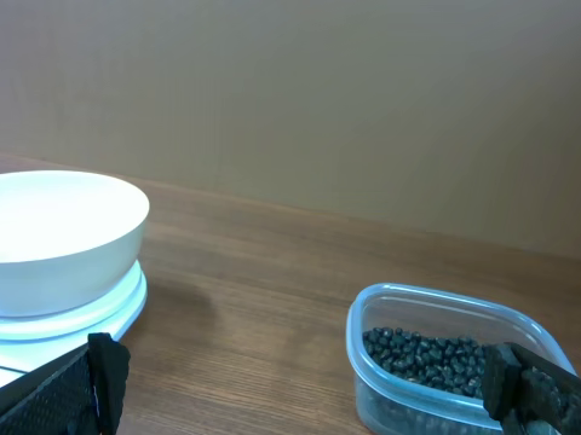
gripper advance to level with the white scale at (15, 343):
0.15m
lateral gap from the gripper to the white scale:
left: 0.22m
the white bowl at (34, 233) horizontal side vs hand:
left
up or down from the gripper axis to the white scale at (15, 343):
down
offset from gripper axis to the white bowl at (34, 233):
left: 0.27m; down: 0.10m
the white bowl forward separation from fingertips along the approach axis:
0.26m
